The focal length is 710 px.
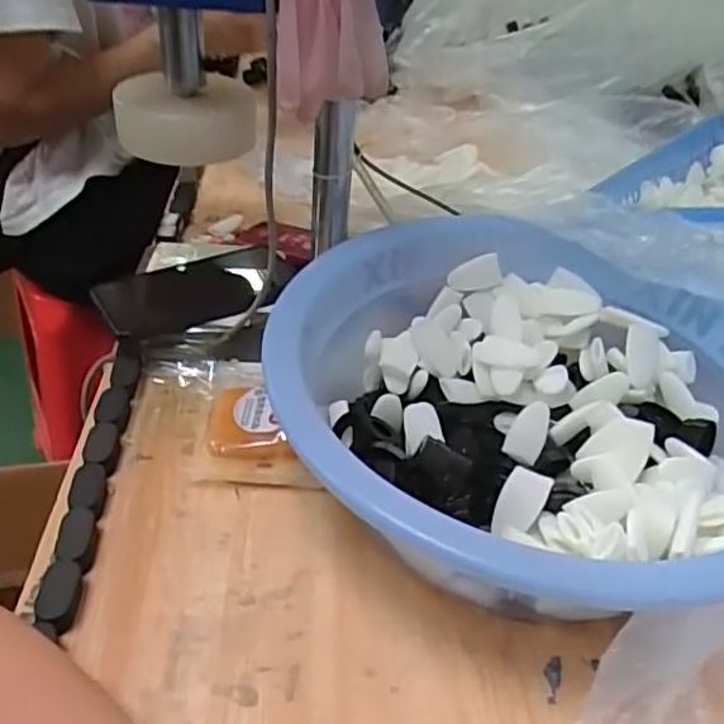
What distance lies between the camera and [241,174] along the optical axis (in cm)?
87.5

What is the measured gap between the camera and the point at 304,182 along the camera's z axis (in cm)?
80.1

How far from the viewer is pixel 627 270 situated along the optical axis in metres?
0.534

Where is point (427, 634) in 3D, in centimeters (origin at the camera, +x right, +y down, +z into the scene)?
(3.7, 15.4, 40.3)

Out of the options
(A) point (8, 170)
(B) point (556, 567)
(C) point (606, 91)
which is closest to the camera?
(B) point (556, 567)

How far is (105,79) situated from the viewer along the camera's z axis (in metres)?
0.798

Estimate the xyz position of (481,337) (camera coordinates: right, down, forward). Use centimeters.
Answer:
(9.2, -1.9, 54.9)

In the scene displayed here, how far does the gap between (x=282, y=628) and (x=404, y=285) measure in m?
0.276

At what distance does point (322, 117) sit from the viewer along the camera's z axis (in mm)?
479

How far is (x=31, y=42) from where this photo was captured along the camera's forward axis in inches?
29.18

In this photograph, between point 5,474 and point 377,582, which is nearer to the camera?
point 377,582

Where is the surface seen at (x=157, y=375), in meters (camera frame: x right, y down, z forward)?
(-0.163, 0.011, 0.570)

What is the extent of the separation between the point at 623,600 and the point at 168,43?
17.00 inches

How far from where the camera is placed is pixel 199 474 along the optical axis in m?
0.482

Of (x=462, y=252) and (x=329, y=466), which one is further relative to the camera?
(x=462, y=252)

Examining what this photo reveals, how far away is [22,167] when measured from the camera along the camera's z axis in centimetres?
83.9

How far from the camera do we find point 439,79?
3.891 feet

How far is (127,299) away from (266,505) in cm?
51.1

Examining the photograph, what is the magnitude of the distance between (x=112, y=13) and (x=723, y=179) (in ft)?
2.394

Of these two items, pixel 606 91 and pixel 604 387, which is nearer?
pixel 604 387

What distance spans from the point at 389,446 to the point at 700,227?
282 millimetres

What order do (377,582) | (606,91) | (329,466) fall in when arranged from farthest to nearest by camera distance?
(606,91) → (377,582) → (329,466)

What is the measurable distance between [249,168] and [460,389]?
0.465m
